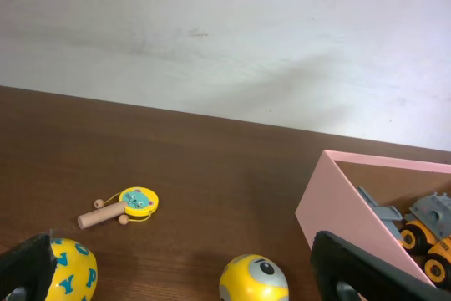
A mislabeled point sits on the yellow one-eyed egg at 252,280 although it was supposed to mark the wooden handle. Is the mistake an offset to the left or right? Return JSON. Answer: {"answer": "right"}
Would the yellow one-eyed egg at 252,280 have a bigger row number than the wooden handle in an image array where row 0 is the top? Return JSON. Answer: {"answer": "yes"}
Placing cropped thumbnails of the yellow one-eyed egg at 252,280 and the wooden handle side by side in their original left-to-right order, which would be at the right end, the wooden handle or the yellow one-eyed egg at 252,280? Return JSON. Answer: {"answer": "the yellow one-eyed egg"}
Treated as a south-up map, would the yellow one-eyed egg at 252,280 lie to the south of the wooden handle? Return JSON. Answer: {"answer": "no"}
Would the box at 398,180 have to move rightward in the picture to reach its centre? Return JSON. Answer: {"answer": "no"}
